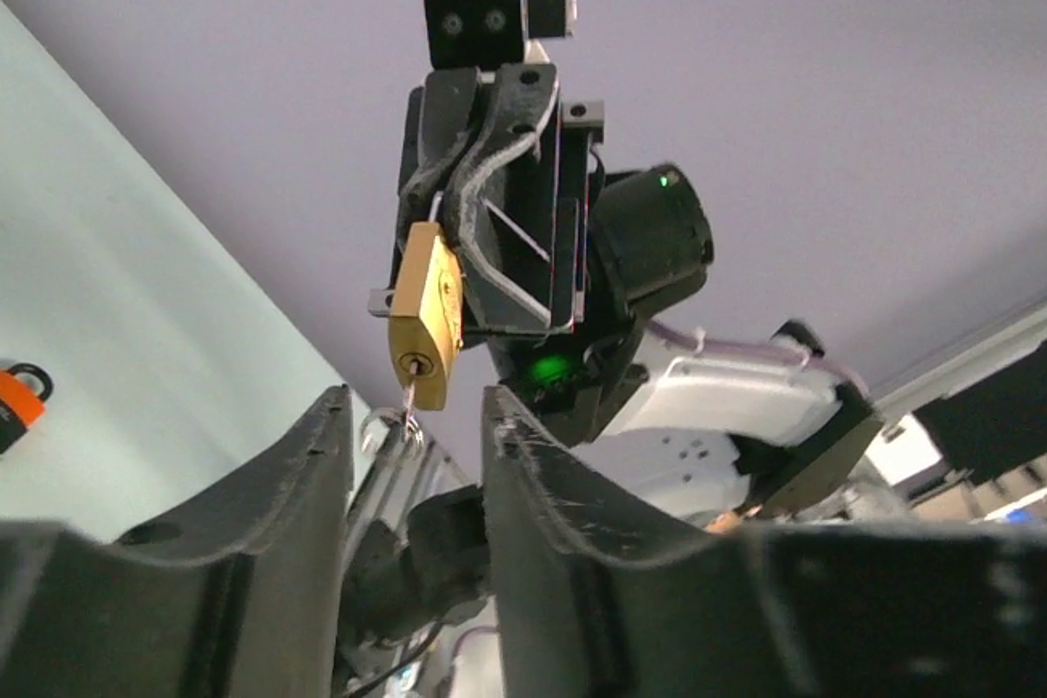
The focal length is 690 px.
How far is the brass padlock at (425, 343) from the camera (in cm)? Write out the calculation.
Actual span ≈ 4.7 cm
Opposite edges: (425, 222), (425, 409)
Apparent span = 409 - 222 = 187 px
Distance = focal length * actual span / apparent span = 690 * 4.7 / 187 = 17.3 cm
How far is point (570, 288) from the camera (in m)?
0.239
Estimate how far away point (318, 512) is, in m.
0.085
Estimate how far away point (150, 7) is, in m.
0.778
